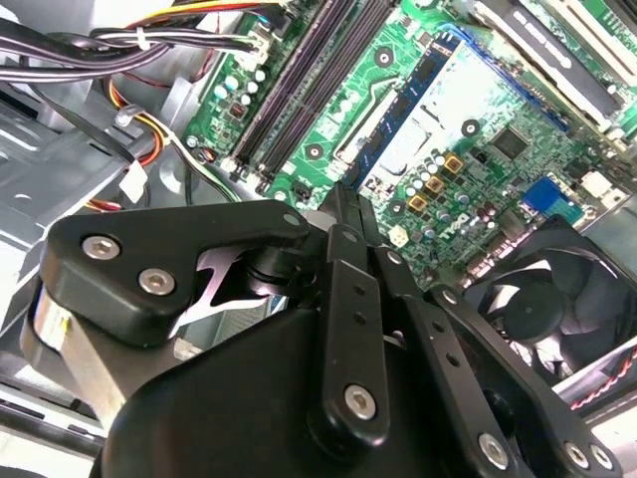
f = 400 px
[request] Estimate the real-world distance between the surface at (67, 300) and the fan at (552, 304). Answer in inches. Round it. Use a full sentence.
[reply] The direct distance between the surface at (67, 300) and the fan at (552, 304) works out to 9 inches.
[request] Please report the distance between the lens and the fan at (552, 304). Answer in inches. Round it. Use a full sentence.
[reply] Measured from the camera, the fan at (552, 304) is 8 inches away.
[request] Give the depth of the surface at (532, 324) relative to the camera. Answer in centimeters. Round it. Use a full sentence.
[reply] From the viewpoint of this photo, the surface at (532, 324) is 21 centimeters away.
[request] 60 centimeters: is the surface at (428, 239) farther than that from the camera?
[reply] no
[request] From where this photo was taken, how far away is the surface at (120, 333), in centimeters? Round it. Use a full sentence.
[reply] The surface at (120, 333) sits 7 centimeters from the camera.
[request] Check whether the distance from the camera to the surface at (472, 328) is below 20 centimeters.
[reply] yes
